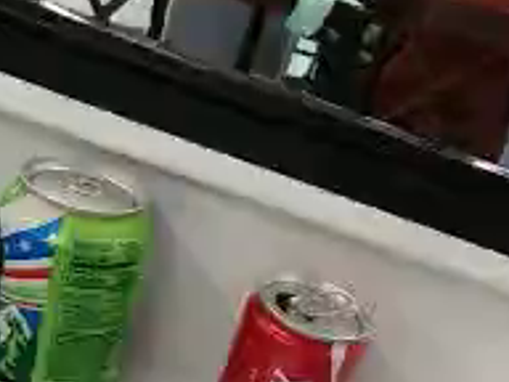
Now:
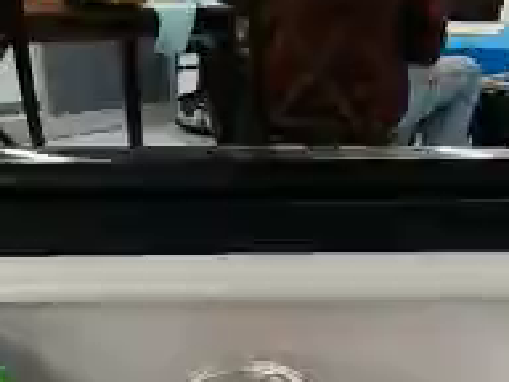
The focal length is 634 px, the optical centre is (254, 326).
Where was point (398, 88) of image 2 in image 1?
[496, 141]
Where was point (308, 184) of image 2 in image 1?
[415, 165]
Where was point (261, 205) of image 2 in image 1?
[375, 168]
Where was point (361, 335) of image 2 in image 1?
[409, 292]
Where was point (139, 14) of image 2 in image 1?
out of view
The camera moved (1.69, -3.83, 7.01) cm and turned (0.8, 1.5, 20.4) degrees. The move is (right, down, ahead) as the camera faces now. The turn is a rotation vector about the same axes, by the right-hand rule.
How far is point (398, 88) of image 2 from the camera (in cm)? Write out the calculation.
Same point in image 1: (496, 141)
Lens distortion: small
Corrected for the turn = (496, 141) rotated by (-0.8, -1.5, -20.4) degrees = (400, 83)
Parallax in y = 83 − 88 = -5 px, too small to triangulate
Estimated depth ≈ 175.6 cm
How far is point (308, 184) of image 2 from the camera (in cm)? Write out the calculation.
Same point in image 1: (415, 165)
Lens distortion: small
Corrected for the turn = (415, 165) rotated by (-0.8, -1.5, -20.4) degrees = (333, 132)
Parallax in y = 132 − 184 = -52 px
Pixels from centre = 132 − 326 = -194 px
Depth = (focal length × move down − pixels from centre × move ahead) ÷ parallax = (634 × (-3.83) − (-194) × 7.01) ÷ (-52) = (-2428.22 − (-1359.94)) ÷ (-52) = -1068.28 ÷ (-52) = 20.5 cm
